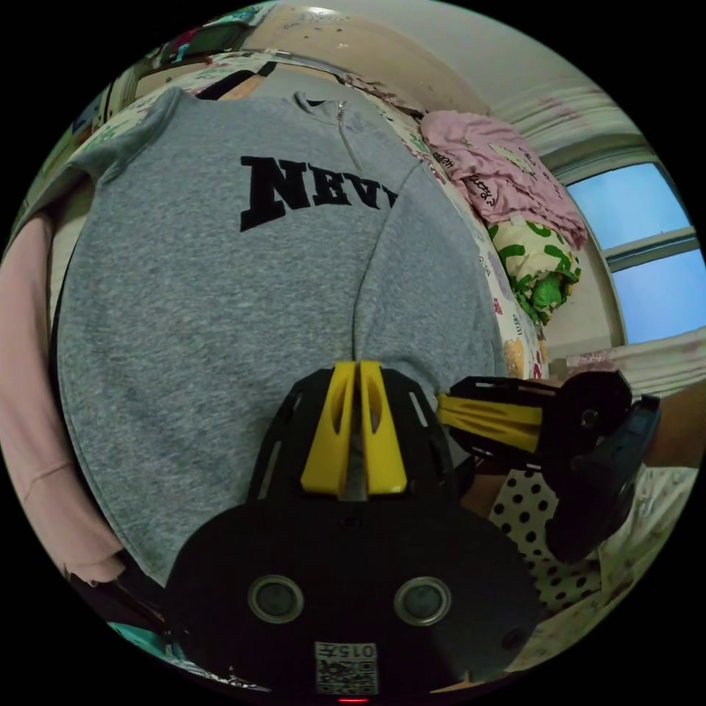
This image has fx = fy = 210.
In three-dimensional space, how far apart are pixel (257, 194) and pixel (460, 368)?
0.374 meters
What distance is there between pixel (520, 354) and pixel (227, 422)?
0.839 meters
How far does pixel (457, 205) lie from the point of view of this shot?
0.576 meters
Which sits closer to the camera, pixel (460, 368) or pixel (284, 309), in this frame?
pixel (284, 309)
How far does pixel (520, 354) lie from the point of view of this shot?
0.605 meters
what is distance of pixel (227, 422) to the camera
0.140 meters
